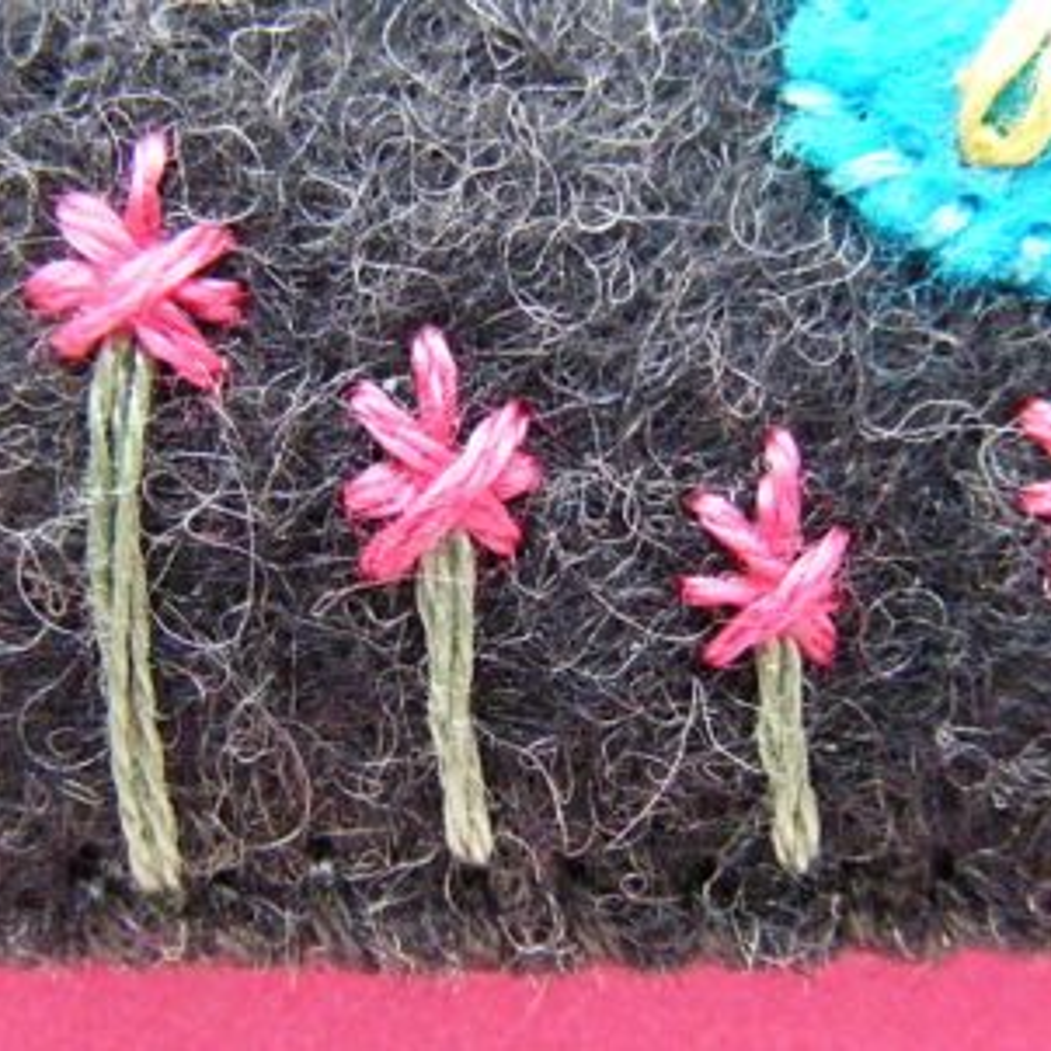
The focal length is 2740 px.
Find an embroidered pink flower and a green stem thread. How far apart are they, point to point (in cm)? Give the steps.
Embroidered pink flower: at (137, 276), depth ≈ 8.0 cm
Green stem thread: at (130, 621), depth ≈ 8.2 cm
Offset across the image ≈ 1.0 cm
Depth offset = 8.2 − 8.0 = 0.2 cm
Straight-line distance = √(offset across the image² + depth offset²) = √(1.0² + 0.2²) = 1.0 cm
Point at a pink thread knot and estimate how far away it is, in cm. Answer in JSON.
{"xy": [436, 468], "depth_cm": 8.1}
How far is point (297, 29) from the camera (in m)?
0.08
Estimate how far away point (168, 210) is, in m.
0.08
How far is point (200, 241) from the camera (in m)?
0.08
